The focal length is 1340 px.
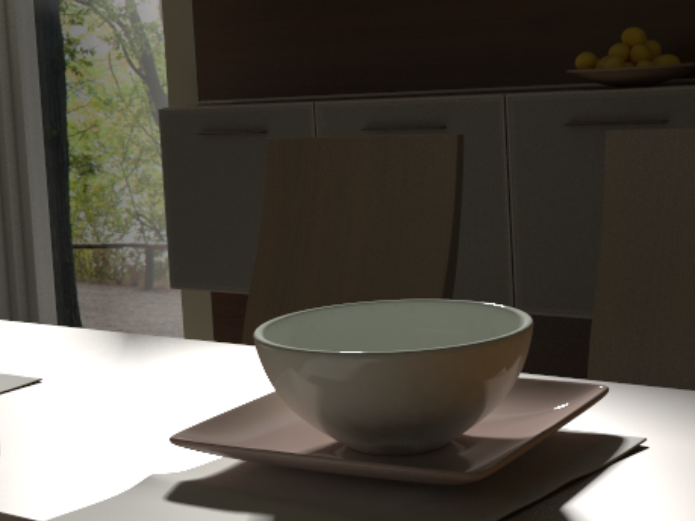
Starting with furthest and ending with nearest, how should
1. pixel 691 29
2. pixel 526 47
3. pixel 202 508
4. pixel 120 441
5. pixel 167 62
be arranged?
pixel 167 62 > pixel 526 47 > pixel 691 29 > pixel 120 441 > pixel 202 508

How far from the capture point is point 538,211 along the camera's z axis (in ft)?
11.2

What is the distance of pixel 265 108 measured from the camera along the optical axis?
389 cm

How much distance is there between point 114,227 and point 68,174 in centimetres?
31

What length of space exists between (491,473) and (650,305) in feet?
2.65

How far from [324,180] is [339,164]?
0.12 ft

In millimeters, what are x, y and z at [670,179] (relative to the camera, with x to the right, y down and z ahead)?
(414, -105, 1731)

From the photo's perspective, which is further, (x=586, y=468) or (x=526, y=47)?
(x=526, y=47)

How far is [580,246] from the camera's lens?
335 centimetres

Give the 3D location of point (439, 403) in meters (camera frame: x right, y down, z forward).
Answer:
(0.07, 0.11, 1.04)

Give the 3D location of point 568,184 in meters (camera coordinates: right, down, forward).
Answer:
(0.55, -0.19, 3.35)

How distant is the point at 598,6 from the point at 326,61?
36.8 inches

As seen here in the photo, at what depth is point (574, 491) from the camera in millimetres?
1028

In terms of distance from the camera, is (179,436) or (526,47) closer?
(179,436)

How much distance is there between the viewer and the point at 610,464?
1089mm

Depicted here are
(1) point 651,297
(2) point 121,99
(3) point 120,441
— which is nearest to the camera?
(3) point 120,441

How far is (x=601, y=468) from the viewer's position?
1.08m

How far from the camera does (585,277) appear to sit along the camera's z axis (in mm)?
3358

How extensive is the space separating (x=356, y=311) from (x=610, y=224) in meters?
0.64

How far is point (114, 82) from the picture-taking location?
4.95 meters

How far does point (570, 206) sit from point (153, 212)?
79.4 inches

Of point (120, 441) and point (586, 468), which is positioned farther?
point (120, 441)

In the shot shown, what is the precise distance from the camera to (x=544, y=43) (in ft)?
12.2
